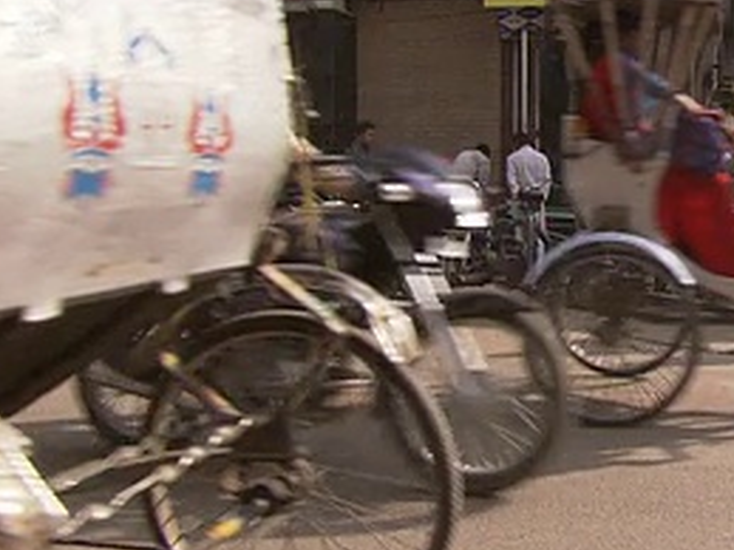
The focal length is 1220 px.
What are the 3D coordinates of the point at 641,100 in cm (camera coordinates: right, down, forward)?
(122, -78, 536)

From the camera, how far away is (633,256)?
495 cm

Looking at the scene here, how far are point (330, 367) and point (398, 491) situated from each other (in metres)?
0.34

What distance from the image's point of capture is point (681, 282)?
484 centimetres

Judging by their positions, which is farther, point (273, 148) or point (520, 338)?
point (520, 338)

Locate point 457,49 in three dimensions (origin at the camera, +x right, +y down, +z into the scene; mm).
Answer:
(1119, -2777, 15043)

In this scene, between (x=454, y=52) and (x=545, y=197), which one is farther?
(x=454, y=52)

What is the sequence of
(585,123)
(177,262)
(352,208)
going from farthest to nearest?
(585,123) → (352,208) → (177,262)

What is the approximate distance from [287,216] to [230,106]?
797mm

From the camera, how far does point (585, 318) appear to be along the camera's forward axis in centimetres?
508

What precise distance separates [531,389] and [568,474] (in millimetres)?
459

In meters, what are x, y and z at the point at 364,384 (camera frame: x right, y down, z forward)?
(0.00, 0.26, 2.98)

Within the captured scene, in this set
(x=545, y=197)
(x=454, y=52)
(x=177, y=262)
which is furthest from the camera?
(x=454, y=52)

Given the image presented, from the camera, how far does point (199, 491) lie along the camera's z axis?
9.88ft

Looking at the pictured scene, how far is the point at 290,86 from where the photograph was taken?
2978mm

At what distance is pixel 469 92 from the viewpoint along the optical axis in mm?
15052

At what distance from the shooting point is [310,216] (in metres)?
3.33

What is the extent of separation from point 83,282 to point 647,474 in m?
2.72

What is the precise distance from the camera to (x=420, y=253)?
157 inches

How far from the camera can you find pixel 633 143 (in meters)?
5.31

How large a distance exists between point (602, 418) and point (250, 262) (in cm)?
258

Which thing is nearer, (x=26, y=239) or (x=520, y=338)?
(x=26, y=239)

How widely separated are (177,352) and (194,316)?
185 millimetres
